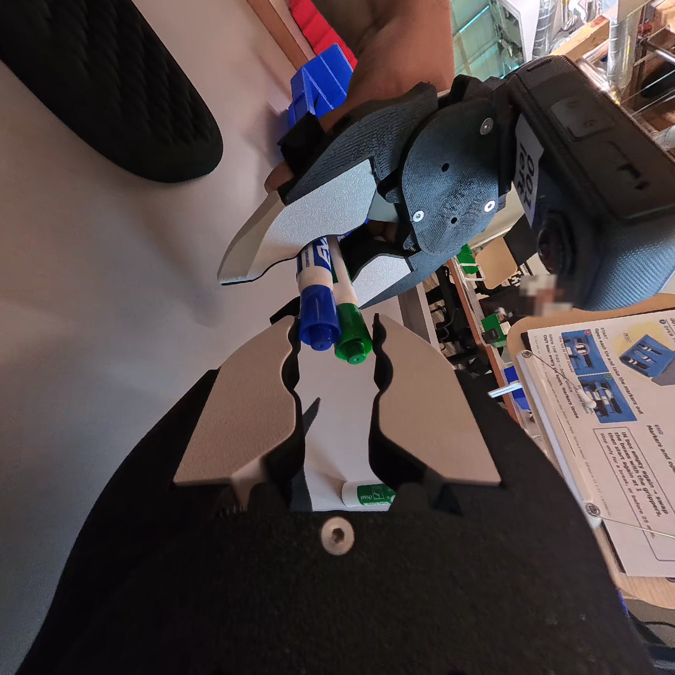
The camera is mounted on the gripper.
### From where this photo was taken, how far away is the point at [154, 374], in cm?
15.4

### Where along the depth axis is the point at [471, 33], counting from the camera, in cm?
491.8

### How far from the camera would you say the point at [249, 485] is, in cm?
6.4

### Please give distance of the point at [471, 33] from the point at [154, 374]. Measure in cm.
753.0

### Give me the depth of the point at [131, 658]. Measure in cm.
3.8

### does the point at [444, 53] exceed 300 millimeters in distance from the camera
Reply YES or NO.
NO.

